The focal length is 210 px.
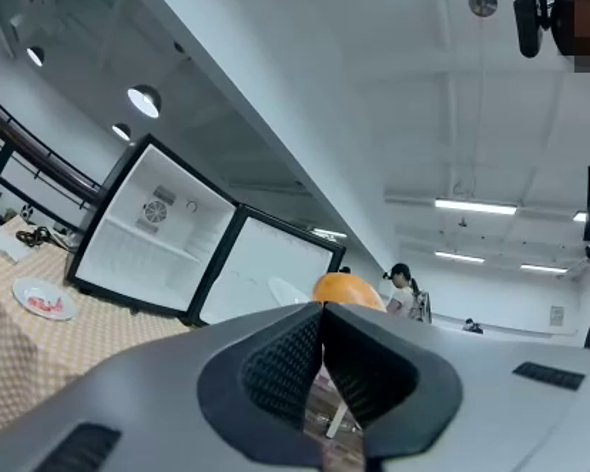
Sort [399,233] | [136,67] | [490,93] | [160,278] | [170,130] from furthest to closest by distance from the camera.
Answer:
1. [399,233]
2. [170,130]
3. [136,67]
4. [490,93]
5. [160,278]

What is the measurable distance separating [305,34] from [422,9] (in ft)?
4.41

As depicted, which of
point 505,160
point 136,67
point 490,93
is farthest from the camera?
point 136,67

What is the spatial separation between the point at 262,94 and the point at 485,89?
2.67 metres

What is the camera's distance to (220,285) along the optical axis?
2.478ft

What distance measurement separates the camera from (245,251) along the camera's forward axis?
0.78 meters

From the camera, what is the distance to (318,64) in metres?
2.05

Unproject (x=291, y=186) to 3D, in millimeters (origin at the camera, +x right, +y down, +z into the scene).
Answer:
(-84, -1025, 4359)

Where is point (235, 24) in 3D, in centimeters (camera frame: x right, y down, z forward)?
(-55.4, -170.8, 124.8)

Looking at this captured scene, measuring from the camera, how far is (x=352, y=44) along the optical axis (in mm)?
1972

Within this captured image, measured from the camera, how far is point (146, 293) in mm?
676

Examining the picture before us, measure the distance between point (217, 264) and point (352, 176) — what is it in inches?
114.46

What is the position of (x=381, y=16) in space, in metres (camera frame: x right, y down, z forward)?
(0.915, -2.404, 1.495)

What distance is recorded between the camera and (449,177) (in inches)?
127.99

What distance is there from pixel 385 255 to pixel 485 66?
4528 millimetres

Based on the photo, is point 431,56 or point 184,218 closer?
point 184,218

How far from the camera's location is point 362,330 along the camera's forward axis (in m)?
0.09

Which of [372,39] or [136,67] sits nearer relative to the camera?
[372,39]

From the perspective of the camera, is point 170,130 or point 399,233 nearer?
point 170,130

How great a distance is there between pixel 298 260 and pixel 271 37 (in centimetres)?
210.6

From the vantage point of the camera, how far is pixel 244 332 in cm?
8.5

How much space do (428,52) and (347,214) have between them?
2.53 meters

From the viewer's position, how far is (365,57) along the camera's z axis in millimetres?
2069
